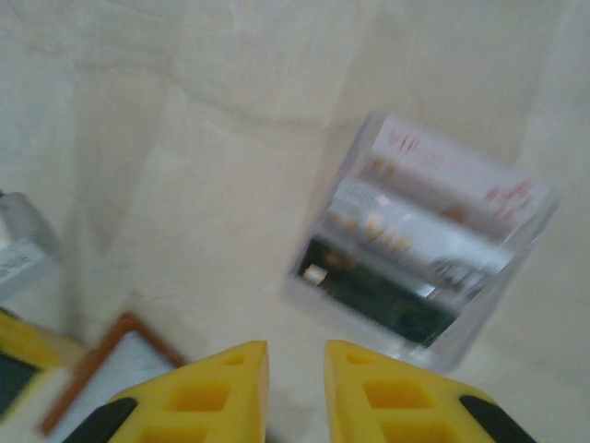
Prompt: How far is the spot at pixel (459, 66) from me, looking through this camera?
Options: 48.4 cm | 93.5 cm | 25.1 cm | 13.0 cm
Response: 25.1 cm

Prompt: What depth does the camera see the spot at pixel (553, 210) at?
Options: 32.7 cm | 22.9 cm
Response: 22.9 cm

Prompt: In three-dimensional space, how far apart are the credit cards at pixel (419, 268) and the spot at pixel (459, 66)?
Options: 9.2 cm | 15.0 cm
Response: 15.0 cm

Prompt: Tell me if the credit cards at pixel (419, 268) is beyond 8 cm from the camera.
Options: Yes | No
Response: Yes

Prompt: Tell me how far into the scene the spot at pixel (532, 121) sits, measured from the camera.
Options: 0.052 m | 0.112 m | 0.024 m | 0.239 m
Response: 0.239 m

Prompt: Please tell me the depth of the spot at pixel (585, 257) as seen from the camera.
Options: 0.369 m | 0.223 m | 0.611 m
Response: 0.223 m

